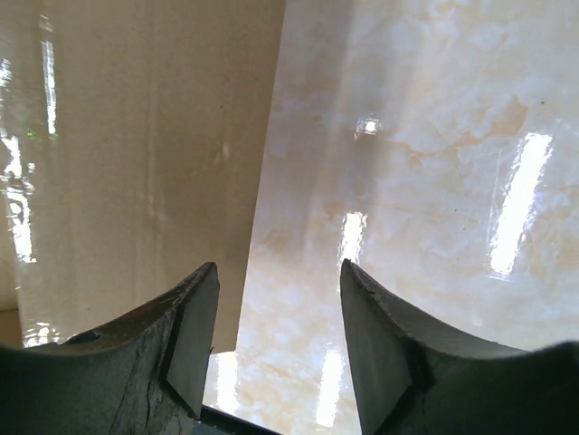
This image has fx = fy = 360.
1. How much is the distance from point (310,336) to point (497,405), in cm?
23.2
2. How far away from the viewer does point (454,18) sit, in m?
0.186
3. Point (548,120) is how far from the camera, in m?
0.185
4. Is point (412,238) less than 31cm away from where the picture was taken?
Yes.
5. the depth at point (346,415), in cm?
27.9
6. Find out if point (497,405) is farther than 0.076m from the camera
No.
